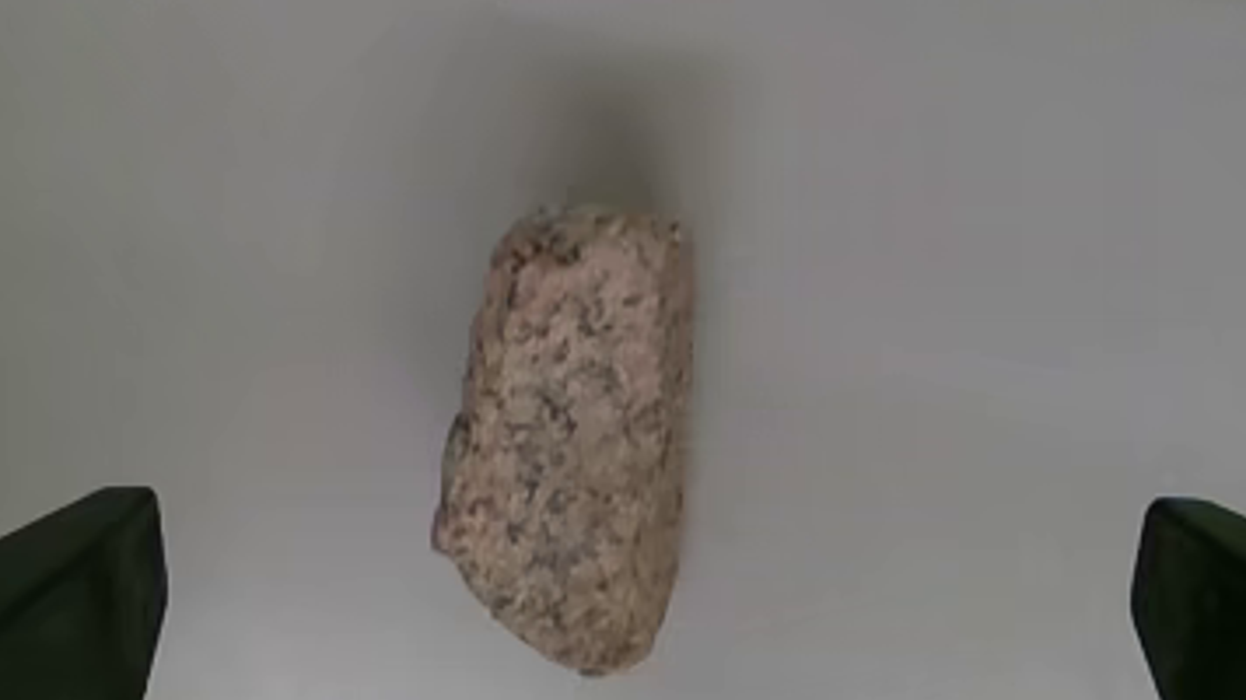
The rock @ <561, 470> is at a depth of 0.168 m.
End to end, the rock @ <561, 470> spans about 0.058 m.
